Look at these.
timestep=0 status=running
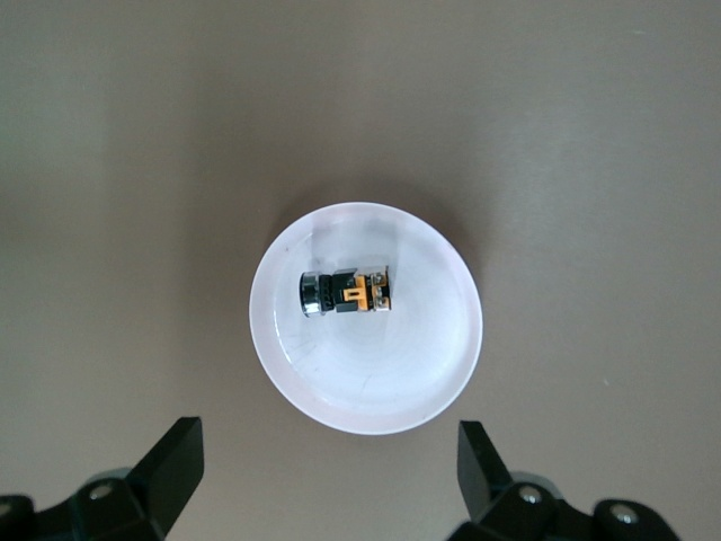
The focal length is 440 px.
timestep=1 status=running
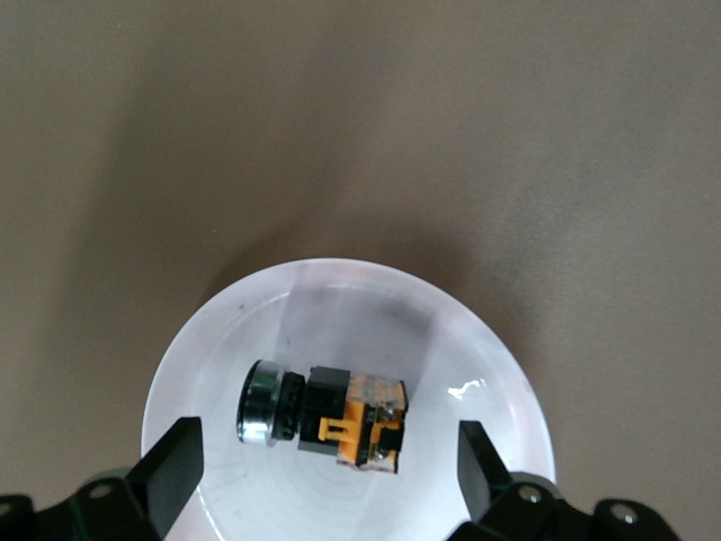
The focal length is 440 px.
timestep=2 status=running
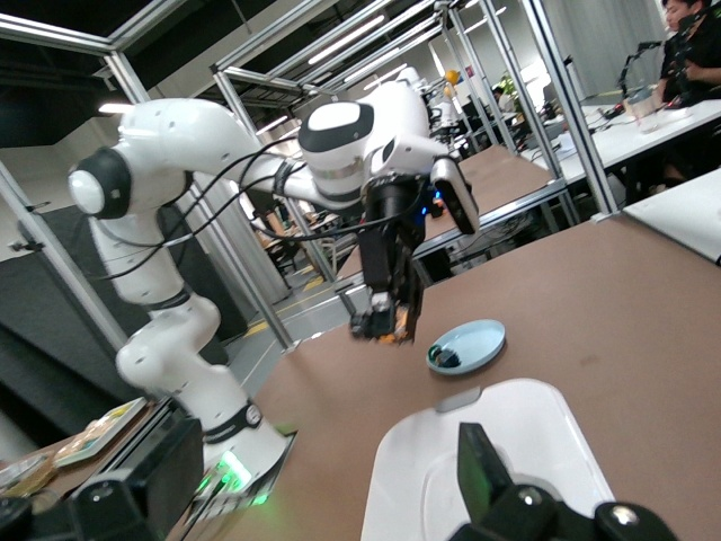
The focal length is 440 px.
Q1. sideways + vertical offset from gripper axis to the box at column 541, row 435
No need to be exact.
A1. right by 0.20 m, down by 0.14 m

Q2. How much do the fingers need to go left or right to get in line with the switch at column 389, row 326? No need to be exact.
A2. right by 0.04 m

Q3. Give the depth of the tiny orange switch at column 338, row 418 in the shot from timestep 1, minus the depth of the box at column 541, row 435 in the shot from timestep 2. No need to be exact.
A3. -0.27 m

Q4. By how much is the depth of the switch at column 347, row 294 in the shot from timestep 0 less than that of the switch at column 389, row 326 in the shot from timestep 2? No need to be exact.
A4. 0.20 m

